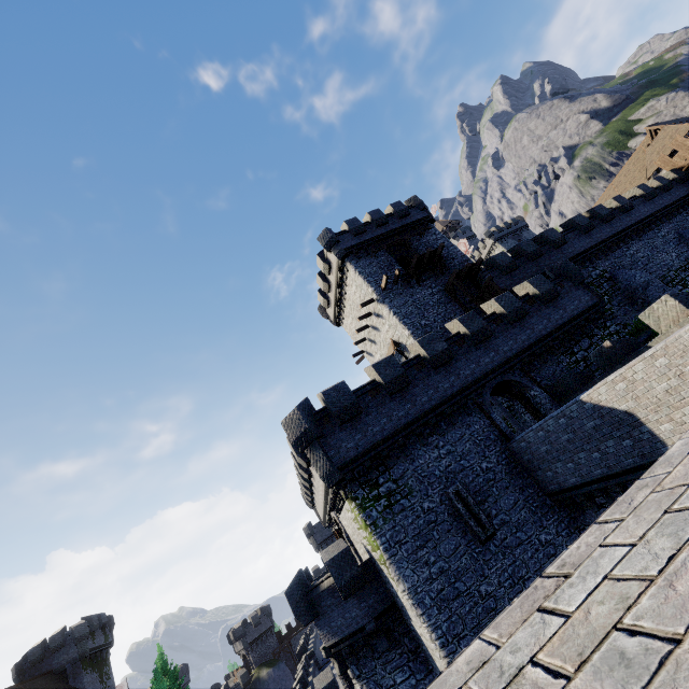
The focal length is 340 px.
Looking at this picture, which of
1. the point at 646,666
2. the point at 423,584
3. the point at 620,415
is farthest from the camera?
the point at 423,584

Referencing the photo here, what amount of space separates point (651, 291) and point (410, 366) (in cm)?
2139

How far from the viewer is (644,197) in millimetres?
33219

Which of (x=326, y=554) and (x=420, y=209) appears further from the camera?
(x=420, y=209)

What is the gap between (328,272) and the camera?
32.5 metres

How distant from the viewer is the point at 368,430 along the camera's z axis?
16.5 metres

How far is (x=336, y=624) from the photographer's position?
16.9 meters

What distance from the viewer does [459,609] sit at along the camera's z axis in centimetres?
1336

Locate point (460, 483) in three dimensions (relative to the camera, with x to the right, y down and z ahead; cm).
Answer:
(531, 640, 1580)

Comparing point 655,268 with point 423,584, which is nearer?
point 423,584

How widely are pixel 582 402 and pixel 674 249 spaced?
2954 centimetres

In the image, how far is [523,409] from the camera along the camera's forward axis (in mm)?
19938

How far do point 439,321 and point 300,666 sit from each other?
33.0m

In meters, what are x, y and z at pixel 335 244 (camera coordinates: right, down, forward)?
(-0.80, -8.67, 30.00)

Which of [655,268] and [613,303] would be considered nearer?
[613,303]

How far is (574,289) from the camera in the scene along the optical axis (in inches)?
880

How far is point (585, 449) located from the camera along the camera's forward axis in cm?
1273

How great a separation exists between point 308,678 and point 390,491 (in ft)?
87.2

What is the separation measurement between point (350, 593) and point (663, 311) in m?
17.6

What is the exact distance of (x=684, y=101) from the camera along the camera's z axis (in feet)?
240

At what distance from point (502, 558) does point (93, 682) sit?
182 ft

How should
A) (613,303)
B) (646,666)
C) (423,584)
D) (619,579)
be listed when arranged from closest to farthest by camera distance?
(646,666), (619,579), (423,584), (613,303)

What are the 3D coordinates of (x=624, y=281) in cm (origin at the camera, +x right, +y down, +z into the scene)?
(2195, -493, 2697)
